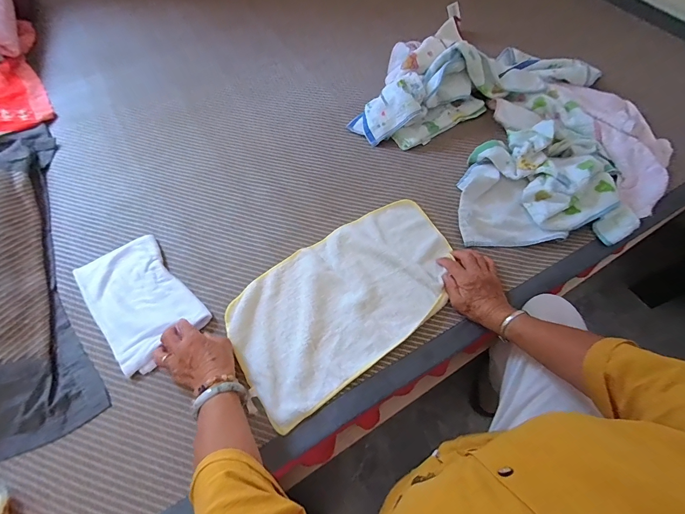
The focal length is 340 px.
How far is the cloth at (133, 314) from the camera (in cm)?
61.2
